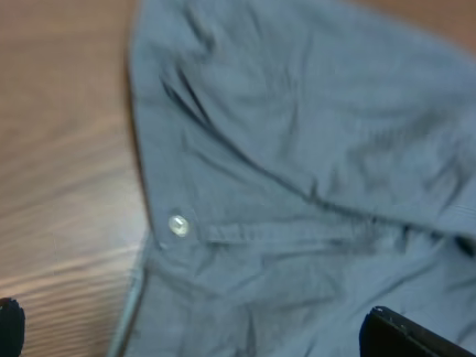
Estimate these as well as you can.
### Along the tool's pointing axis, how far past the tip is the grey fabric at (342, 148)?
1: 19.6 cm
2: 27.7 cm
2

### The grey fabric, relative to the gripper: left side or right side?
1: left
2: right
2

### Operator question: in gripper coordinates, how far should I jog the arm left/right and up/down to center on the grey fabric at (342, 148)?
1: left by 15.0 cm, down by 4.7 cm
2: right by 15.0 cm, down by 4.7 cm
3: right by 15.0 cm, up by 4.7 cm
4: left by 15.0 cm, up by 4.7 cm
2

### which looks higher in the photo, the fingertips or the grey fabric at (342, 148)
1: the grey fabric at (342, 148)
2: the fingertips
1

